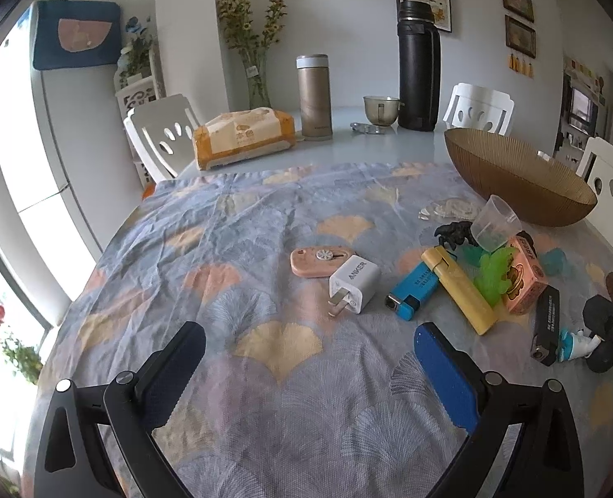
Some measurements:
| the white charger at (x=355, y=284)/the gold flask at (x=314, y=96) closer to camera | The white charger |
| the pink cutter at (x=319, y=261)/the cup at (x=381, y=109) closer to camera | The pink cutter |
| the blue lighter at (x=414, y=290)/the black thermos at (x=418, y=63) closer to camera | The blue lighter |
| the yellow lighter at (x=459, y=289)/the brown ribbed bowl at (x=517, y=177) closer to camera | The yellow lighter |
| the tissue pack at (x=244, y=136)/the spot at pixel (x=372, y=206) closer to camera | The spot at pixel (x=372, y=206) |
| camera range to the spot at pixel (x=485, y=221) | 0.168 m |
